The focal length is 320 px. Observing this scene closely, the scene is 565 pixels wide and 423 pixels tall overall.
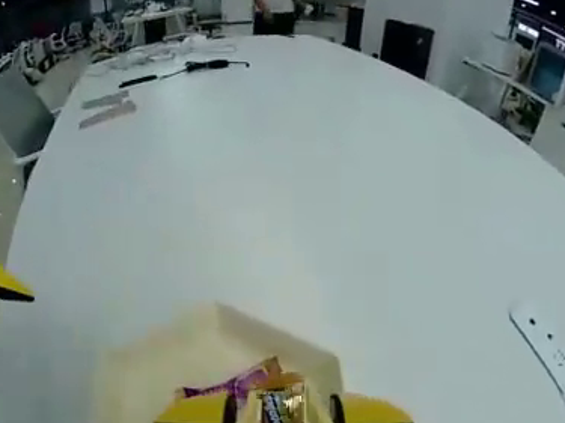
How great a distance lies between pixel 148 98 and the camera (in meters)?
0.739

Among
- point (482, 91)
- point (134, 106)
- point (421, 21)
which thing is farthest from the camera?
point (482, 91)

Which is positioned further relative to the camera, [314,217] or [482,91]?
[482,91]

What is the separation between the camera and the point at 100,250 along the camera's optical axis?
34.2cm

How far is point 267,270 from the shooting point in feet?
1.091

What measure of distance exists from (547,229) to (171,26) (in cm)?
557.1

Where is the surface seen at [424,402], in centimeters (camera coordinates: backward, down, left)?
(-22.2, 16.4, -12.6)

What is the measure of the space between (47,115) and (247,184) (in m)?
1.400

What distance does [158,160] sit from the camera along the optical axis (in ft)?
1.628

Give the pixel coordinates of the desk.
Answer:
[413,222]

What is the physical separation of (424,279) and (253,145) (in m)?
0.349

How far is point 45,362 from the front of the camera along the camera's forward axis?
0.739ft

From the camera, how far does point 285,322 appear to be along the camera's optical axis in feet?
0.931

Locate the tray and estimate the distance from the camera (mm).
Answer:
(136, 395), 213 mm

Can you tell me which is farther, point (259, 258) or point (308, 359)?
point (259, 258)

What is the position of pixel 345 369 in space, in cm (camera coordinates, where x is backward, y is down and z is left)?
(-24.9, 13.7, -5.6)

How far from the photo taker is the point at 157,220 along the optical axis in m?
0.384

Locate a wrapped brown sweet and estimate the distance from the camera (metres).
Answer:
(282, 417), 0.105 metres

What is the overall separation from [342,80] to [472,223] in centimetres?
63.0

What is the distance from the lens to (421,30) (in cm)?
211.6
